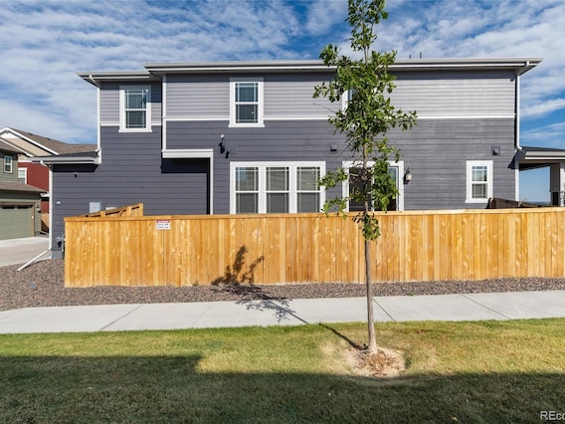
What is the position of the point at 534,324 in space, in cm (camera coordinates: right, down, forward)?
(354, 158, 459)

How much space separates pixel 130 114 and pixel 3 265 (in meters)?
6.56

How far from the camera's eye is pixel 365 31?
3.86m

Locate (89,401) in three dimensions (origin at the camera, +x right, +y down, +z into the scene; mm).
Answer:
(-1757, 1721, 3020)

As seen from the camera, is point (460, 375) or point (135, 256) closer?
point (460, 375)

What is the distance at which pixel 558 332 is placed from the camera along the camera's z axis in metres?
4.26

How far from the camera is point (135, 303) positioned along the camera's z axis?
6.41m

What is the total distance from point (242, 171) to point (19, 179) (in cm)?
2046

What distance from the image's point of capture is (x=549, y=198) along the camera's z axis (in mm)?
11796

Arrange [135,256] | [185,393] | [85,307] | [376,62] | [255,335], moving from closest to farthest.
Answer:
[185,393], [376,62], [255,335], [85,307], [135,256]

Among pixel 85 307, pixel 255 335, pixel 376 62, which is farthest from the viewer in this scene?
pixel 85 307

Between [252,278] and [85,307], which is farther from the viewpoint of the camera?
[252,278]

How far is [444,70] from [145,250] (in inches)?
399

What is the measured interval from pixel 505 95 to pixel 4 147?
26668mm

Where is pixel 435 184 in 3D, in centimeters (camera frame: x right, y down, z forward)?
(486, -87, 1044)

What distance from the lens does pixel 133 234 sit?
742 cm

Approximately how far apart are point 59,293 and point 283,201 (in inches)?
246

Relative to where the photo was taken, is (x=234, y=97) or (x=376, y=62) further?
(x=234, y=97)

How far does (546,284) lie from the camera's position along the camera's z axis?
22.2 feet

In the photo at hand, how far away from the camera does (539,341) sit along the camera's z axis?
400 cm

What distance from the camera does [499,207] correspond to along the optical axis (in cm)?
963

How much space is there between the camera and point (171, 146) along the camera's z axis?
10630 millimetres

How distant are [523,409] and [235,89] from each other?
403 inches
